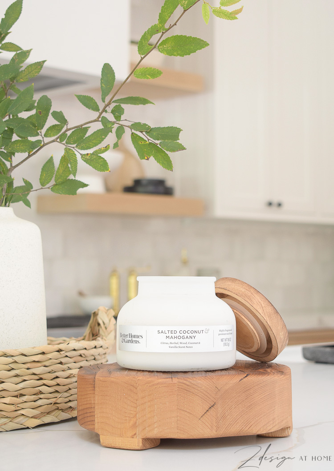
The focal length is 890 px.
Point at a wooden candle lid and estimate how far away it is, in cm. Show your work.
Location: (253, 320)
Edge pixels: (227, 278), (276, 356)
Size in the image = sqrt((276 - 227)^2 + (356 - 278)^2) = 92 px
Actual size: about 9.3 cm
Distance from the camera = focal length * actual size / size in the image = 890 * 9.3 / 92 = 90.0 cm
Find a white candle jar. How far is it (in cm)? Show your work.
Location: (176, 326)
Edge pixels: (117, 326), (234, 326)
Size in the image = 234 - 117 = 117 px
Actual size: about 11.4 cm
Distance from the camera = focal length * actual size / size in the image = 890 * 11.4 / 117 = 86.7 cm
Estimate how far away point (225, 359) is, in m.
0.872
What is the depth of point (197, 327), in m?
0.856
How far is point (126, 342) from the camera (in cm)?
86.7
